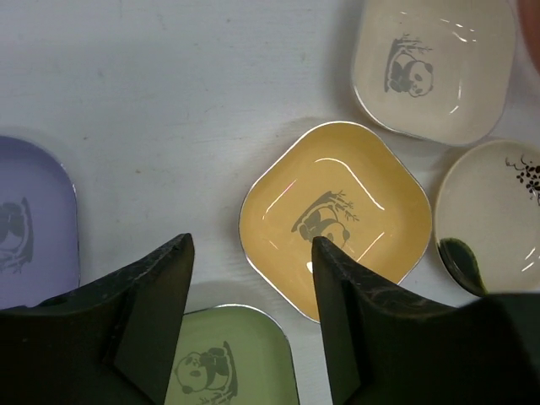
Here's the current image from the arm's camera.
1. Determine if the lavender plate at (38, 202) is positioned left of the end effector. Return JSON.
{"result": true}
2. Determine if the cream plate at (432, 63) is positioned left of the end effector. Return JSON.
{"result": false}
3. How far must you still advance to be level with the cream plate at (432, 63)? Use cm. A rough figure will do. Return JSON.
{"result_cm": 22}
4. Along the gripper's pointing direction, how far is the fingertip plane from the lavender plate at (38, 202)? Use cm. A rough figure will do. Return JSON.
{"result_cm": 8}
